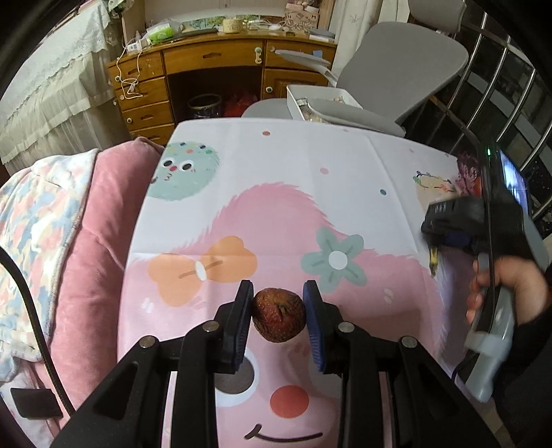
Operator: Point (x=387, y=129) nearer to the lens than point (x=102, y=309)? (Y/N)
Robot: N
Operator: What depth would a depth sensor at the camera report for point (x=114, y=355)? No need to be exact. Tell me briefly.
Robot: Point (x=114, y=355) sits about 0.29m away.
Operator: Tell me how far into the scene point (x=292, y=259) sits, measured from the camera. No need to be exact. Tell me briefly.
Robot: Somewhere near 0.21m.
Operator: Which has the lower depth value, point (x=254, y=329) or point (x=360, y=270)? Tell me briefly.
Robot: Point (x=254, y=329) is closer to the camera.
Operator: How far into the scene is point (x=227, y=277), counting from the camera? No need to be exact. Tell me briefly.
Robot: 0.20m, roughly.
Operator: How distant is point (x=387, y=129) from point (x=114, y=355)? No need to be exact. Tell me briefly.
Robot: I'd say 0.74m.
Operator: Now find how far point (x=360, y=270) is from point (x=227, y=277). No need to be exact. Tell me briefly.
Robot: approx 0.14m
